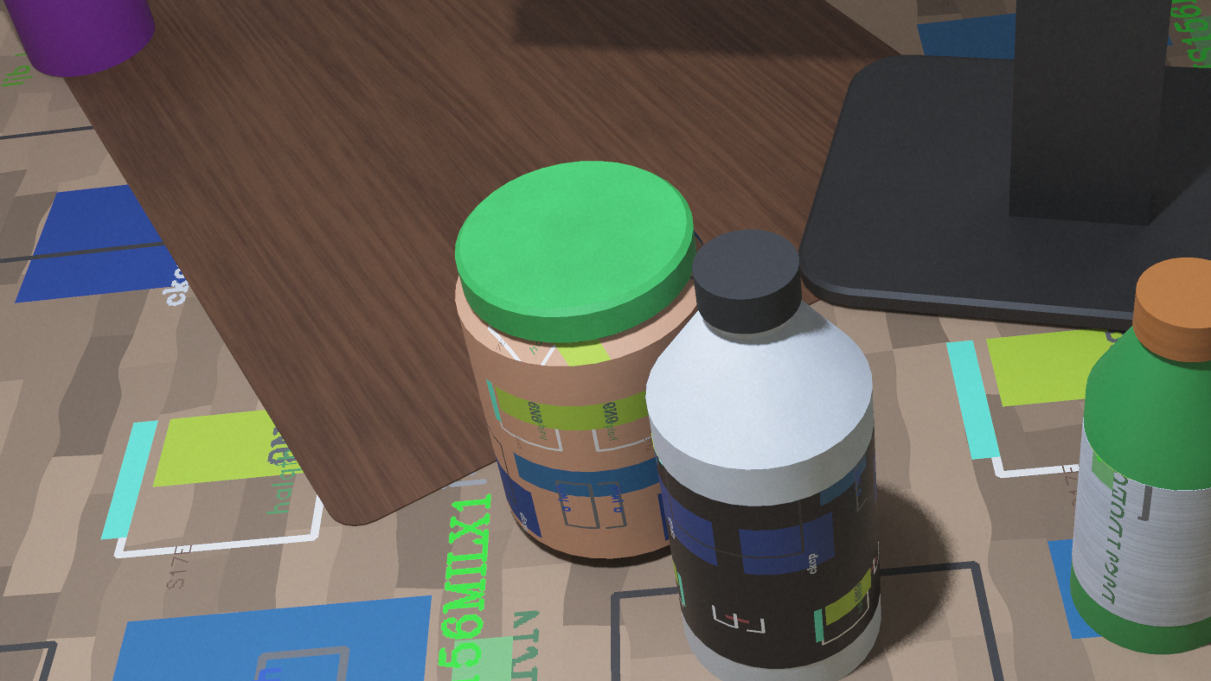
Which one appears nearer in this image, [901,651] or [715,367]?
[715,367]

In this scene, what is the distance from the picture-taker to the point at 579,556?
0.61m

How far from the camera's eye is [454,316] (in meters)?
0.71

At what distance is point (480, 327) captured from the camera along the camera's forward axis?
0.55m

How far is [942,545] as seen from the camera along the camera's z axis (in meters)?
0.59

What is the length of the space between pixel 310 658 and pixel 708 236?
0.26 metres

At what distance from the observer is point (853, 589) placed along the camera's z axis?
532mm

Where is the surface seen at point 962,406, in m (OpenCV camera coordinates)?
(0.135, 0.025, 0.639)

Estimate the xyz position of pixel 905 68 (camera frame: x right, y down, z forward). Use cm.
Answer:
(13.9, -12.6, 78.5)

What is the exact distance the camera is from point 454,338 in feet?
2.31

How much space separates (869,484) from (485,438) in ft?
0.63

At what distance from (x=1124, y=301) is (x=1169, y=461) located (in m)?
0.18

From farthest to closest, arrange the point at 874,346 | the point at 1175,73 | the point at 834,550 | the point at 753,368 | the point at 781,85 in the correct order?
the point at 781,85 → the point at 1175,73 → the point at 874,346 → the point at 834,550 → the point at 753,368

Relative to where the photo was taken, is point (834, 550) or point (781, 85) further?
point (781, 85)

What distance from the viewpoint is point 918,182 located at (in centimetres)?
72.2

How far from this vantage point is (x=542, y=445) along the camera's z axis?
565 millimetres

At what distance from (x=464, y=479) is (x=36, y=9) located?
15.65 inches

